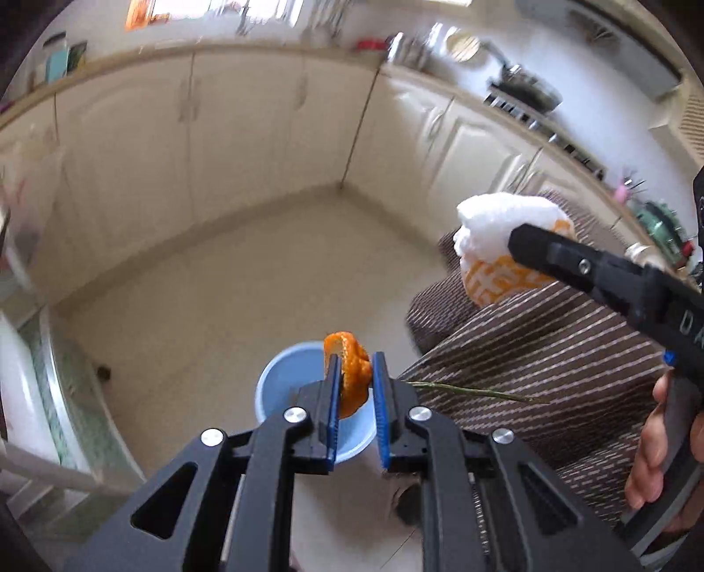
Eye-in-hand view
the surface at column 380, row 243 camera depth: 130 cm
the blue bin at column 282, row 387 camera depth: 59 cm
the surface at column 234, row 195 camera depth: 97 cm
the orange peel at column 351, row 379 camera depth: 11 cm
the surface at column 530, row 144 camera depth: 74 cm
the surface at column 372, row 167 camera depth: 129 cm
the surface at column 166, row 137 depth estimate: 57 cm
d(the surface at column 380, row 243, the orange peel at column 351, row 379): 122 cm
